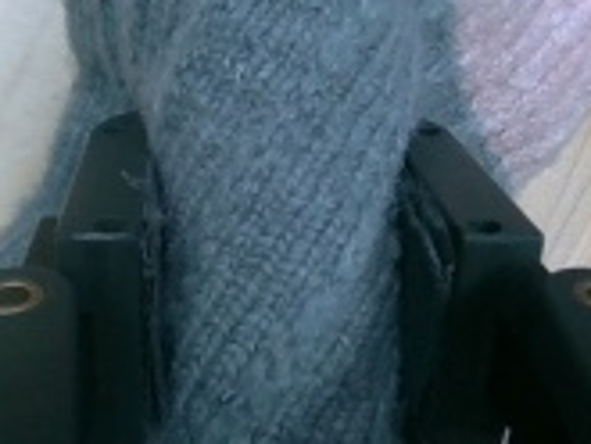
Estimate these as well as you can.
[request] what is distance of the surface at (438, 238) to the camera
Measure in inches.
[reply] About 3.2 inches.
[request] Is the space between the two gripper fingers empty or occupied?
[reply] Occupied
[request] Which one is more in the foreground, the surface at (456, 102) or the surface at (274, 34)?
[reply] The surface at (274, 34).
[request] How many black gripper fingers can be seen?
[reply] Two black gripper fingers can be seen.
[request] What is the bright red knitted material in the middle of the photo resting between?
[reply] The knitted material in the middle is blue-grey, not bright red, and it lies between the black gripper jaws.
[request] Need depth of the spot at (295, 119) from the camera. Measure in inches.
[reply] About 3.1 inches.
[request] I need the actual distance from the surface at (345, 48) to the spot at (295, 119), not the on-screen one. Measure in inches.
[reply] About 0.4 inches.
